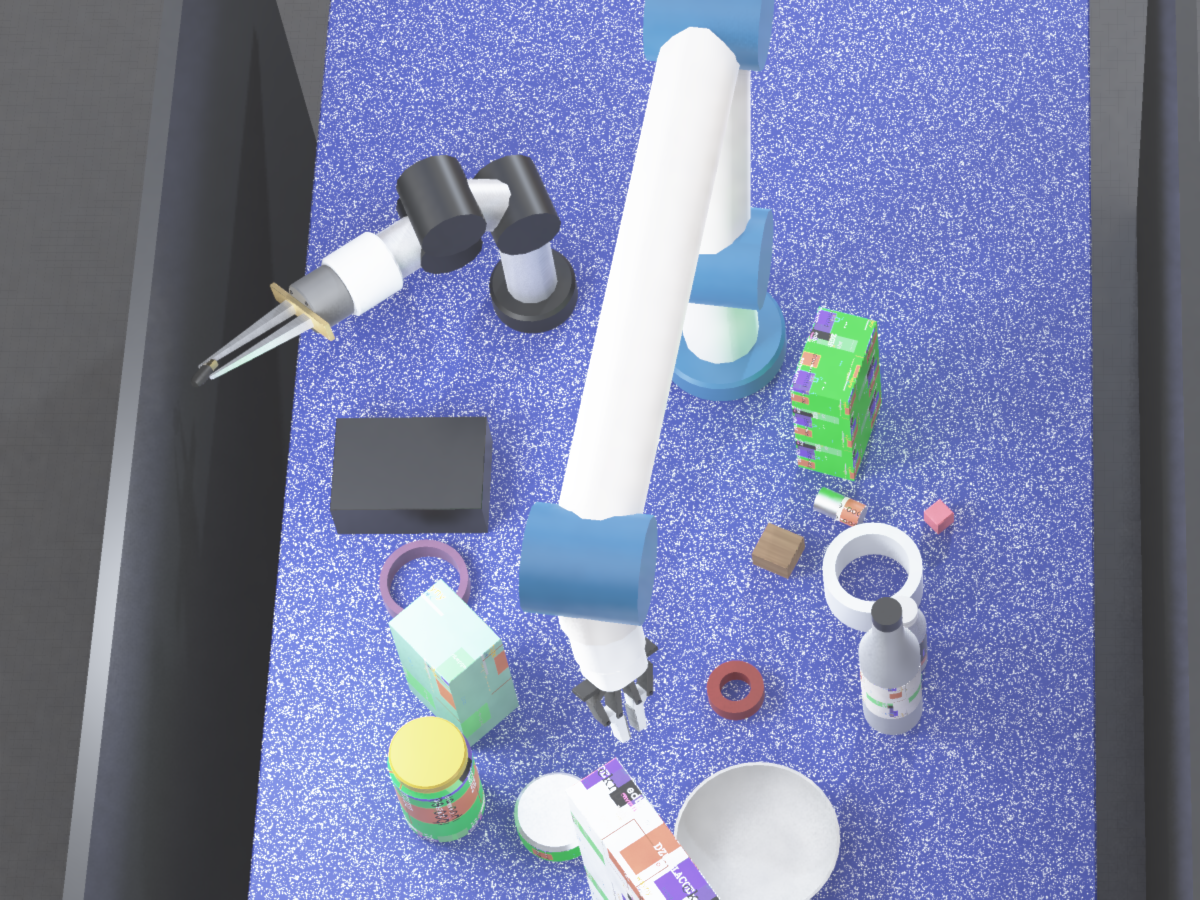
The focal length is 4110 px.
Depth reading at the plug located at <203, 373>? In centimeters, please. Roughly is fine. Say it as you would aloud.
Four hundred twenty-six centimetres
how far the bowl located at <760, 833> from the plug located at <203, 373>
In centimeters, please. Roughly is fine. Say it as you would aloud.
Seventy-five centimetres
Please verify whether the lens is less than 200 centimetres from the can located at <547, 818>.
No
